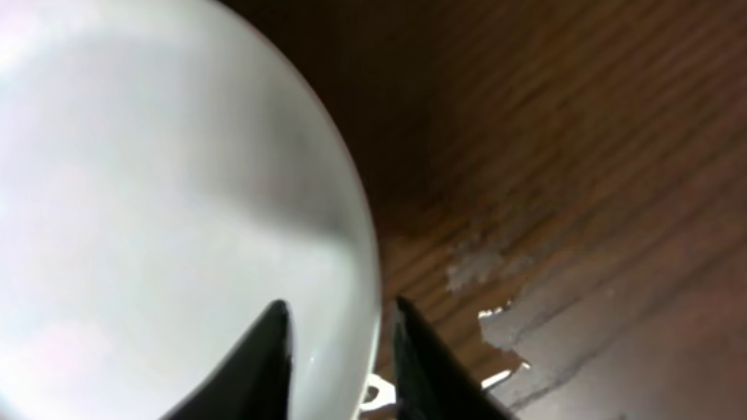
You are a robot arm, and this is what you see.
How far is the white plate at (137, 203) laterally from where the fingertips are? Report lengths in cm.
Left 6.3 centimeters.

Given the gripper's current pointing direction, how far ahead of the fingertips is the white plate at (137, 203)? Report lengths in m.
0.051 meters.

